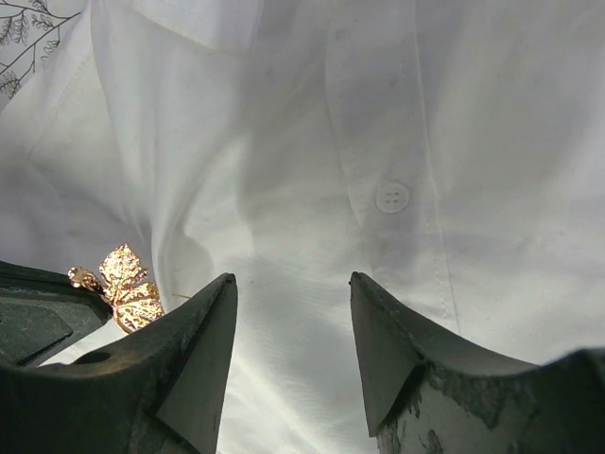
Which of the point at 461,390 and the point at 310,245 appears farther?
the point at 310,245

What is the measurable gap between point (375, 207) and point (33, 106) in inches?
6.96

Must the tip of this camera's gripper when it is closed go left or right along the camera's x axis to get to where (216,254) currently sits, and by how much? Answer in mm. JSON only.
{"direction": "left", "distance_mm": 35}

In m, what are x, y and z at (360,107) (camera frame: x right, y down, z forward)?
(0.018, -0.038, 0.131)

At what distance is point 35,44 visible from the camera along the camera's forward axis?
189 mm

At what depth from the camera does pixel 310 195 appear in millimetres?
155

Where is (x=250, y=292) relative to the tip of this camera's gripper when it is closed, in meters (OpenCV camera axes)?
(-0.020, 0.010, 0.036)

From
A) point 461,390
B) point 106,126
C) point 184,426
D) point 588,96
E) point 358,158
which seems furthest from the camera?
point 106,126

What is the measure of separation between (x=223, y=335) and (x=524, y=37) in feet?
0.382

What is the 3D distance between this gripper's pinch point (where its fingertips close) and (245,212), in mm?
38

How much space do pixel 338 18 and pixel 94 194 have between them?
0.150 m

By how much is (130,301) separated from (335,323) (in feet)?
0.275

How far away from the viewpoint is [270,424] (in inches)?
8.34

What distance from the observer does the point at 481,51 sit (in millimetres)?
112

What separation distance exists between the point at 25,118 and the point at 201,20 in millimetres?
125

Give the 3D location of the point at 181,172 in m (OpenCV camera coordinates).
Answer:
(-0.050, -0.022, 0.166)

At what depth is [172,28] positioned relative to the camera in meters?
0.146

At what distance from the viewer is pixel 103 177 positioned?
0.649 ft

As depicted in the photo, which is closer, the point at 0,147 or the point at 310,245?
the point at 310,245

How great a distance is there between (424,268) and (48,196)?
0.645 feet

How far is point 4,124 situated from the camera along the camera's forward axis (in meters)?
0.214

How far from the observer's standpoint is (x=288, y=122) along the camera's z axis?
0.478 ft

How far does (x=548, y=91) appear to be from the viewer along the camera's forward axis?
10.9 cm

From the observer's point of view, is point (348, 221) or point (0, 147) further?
point (0, 147)

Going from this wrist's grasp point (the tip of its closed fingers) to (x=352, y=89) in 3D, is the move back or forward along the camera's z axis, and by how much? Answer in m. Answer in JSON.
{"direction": "back", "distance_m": 0.019}

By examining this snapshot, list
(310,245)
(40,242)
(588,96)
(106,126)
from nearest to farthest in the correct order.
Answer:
(588,96)
(310,245)
(106,126)
(40,242)

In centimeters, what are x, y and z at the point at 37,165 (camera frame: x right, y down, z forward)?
(-14.3, -3.3, 21.6)
